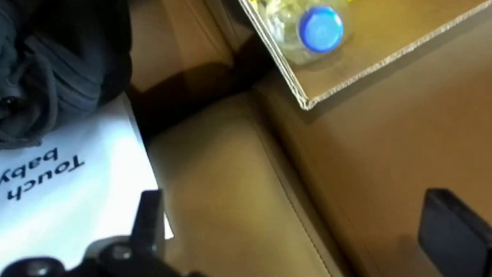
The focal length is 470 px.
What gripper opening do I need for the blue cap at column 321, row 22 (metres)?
0.04 metres

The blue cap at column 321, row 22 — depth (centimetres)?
40 centimetres

